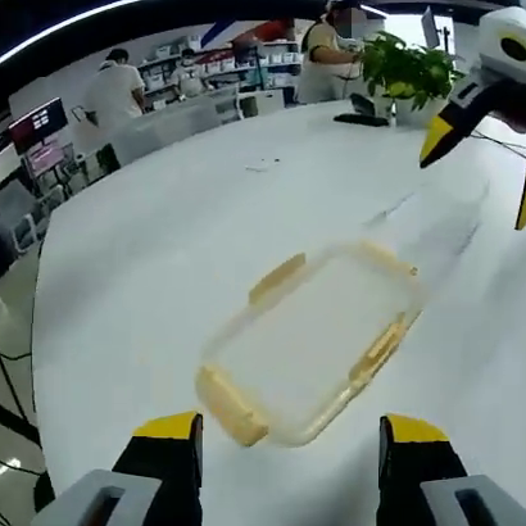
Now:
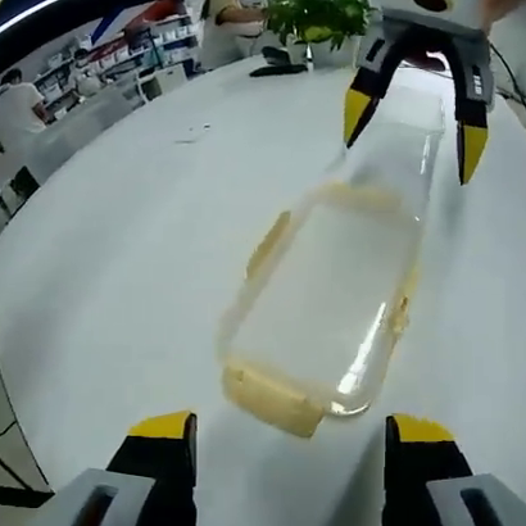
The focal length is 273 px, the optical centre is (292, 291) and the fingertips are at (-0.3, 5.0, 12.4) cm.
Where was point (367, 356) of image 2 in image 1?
[323, 395]
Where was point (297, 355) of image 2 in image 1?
[265, 377]
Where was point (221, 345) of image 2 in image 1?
[208, 350]
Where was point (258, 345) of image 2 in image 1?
[236, 359]
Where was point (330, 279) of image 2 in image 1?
[319, 322]
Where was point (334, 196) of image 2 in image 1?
[355, 253]
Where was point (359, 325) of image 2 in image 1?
[327, 368]
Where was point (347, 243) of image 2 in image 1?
[347, 296]
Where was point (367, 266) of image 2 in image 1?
[356, 320]
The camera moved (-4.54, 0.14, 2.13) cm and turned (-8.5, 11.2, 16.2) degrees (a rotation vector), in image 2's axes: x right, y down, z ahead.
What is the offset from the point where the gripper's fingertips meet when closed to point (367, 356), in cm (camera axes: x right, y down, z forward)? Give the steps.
Match in image 1: (323, 395)
Lens distortion: small
With the camera's turn undone = (323, 395) rotated by (8.5, -11.2, -16.2) degrees = (291, 346)
Parallax in x = 291 − 367 = -76 px
Pixels from centre = 291 − 292 = -1 px
Depth = (focal length × move right − pixels from centre × move ahead) / parallax = (273 × (-4.54) − (-1) × 2.13) / (-76) = (-1239.42 − (-2.13)) / (-76) = -1237.29 / (-76) = 16.3 cm
Right of the camera ≈ 4.7 cm
Down from the camera ≈ 4.0 cm
From the fingertips = (right, down, depth) − fingertips = (4.7, 4.0, 16.3) − (-0.3, 5.0, 12.4) = (5.0, -1.0, 3.9) cm
Between the fingers? no
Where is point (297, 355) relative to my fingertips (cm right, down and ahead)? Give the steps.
Match in image 1: (265, 377)
Lens distortion: small
With the camera's turn undone = (265, 377) rotated by (8.5, -11.2, -16.2) degrees = (232, 348)
Parallax in x = 232 − 297 = -65 px
Pixels from centre = 232 − 292 = -60 px
Depth = (focal length × move right − pixels from centre × move ahead) / parallax = (273 × (-4.54) − (-60) × 2.13) / (-65) = (-1239.42 − (-127.8)) / (-65) = -1111.62 / (-65) = 17.1 cm
Right of the camera = (x − centre x) × depth / focal length = (297 − 292) × 17.1 / 273 = 0.3 cm
Down from the camera = (y − centre y) × depth / focal length = (355 − 291) × 17.1 / 273 = 4.0 cm
From the fingertips = (right, down, depth) − fingertips = (0.3, 4.0, 17.1) − (-0.3, 5.0, 12.4) = (0.6, -1.0, 4.7) cm
Between the fingers? no
